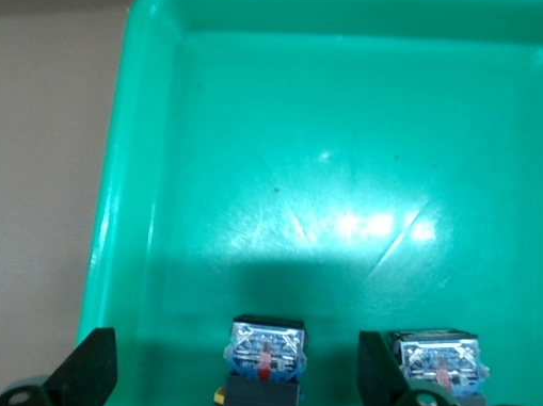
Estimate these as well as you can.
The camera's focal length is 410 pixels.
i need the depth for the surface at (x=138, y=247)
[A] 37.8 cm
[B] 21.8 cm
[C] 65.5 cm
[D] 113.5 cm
B
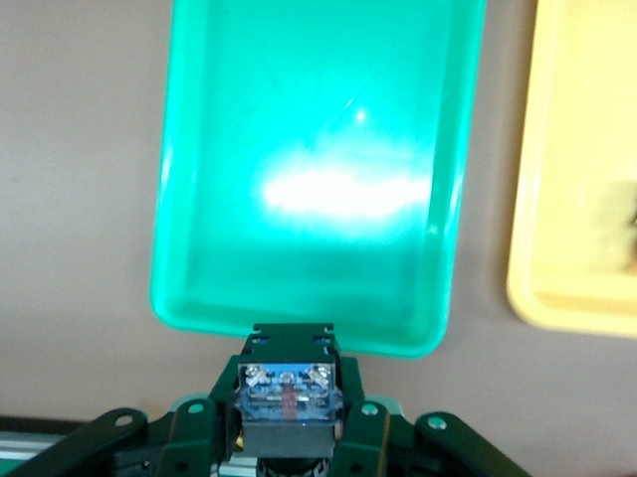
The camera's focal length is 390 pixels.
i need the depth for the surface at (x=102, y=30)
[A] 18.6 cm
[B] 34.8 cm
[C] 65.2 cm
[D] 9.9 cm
B
